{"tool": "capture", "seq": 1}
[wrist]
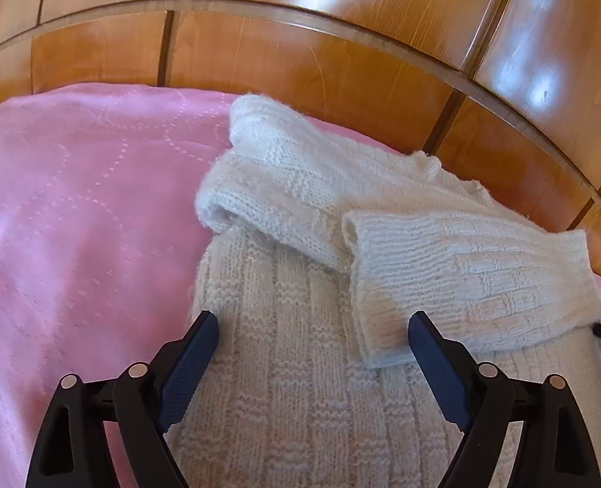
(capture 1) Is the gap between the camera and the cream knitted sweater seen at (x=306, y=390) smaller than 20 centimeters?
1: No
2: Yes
2: Yes
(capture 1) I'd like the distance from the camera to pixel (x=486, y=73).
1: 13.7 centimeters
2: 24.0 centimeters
2: 24.0 centimeters
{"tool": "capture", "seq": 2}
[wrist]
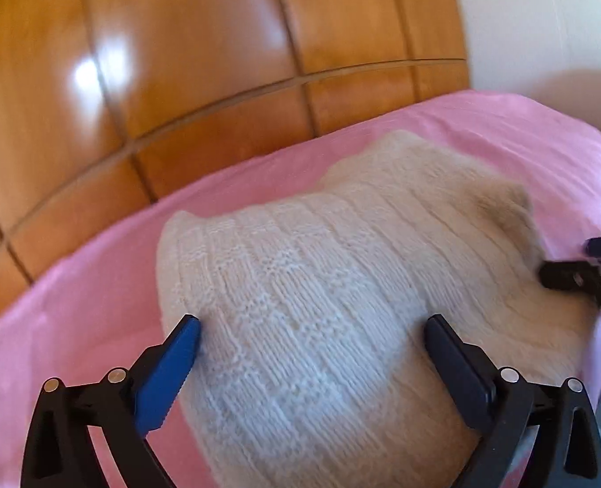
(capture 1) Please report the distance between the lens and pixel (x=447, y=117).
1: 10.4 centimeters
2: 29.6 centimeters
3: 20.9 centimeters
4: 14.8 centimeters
2: 29.6 centimeters
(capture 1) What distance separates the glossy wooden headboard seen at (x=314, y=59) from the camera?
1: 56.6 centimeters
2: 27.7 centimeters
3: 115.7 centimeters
2: 27.7 centimeters
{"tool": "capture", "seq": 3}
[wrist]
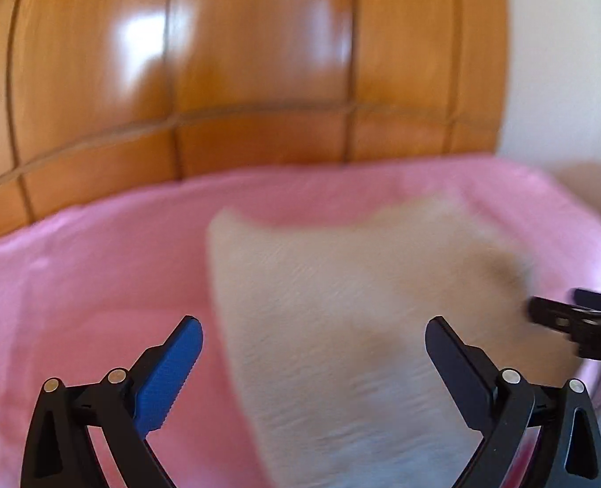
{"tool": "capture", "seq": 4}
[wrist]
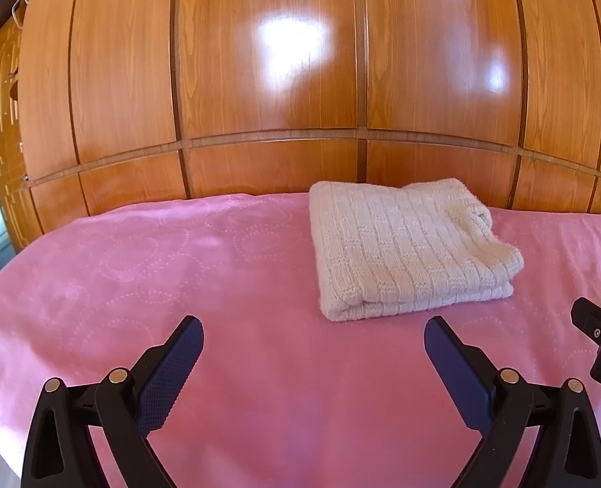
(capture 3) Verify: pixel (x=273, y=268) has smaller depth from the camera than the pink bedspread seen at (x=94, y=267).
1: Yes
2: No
1: Yes
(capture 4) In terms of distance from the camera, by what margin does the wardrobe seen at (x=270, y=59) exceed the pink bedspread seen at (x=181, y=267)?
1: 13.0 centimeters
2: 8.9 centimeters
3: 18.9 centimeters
1: 13.0 centimeters
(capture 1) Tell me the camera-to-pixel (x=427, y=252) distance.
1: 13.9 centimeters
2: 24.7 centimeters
1: 13.9 centimeters
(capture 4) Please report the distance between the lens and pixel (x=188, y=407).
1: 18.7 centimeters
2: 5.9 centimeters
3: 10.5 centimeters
1: 18.7 centimeters
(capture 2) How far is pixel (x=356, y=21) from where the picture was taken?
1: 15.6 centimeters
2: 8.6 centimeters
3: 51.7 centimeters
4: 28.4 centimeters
3: 51.7 centimeters
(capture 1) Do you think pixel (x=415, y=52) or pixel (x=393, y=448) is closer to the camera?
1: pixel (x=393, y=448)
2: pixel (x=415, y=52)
1: pixel (x=393, y=448)
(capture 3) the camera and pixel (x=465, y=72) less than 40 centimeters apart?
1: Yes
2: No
2: No
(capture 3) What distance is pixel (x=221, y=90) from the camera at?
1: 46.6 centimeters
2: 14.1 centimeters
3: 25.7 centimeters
1: 46.6 centimeters
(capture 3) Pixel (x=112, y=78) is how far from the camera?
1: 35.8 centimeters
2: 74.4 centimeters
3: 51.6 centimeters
1: 35.8 centimeters
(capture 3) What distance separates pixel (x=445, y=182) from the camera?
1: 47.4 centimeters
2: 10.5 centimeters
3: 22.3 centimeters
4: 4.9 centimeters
1: 47.4 centimeters
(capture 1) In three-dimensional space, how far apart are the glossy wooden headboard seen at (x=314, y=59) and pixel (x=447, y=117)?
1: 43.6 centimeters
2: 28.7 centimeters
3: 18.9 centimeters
3: 18.9 centimeters
